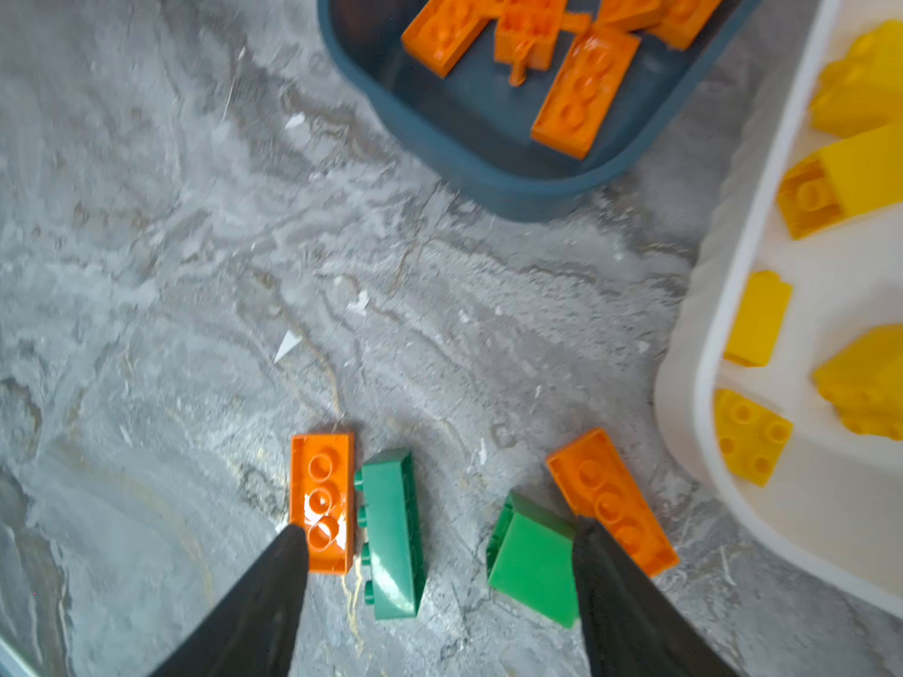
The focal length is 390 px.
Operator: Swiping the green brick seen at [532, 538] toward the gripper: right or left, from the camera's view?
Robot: left
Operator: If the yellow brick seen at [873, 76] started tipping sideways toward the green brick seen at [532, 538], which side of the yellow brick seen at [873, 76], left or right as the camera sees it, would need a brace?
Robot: left
